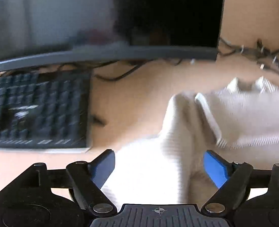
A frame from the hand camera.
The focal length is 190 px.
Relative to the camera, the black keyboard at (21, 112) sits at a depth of 9.5in.
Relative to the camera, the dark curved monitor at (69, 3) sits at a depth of 7.8in.
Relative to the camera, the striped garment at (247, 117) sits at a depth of 9.9in.
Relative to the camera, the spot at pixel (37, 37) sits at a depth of 8.7in.
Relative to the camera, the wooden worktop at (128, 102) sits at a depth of 12.4in.
